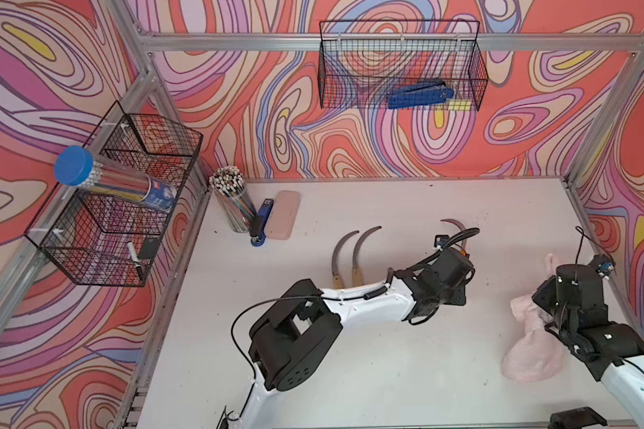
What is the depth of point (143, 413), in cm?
80.9
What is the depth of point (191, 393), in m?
0.835
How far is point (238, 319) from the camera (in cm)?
51.0
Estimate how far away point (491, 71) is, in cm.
99.9
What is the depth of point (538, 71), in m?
1.001
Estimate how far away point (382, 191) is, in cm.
122.0
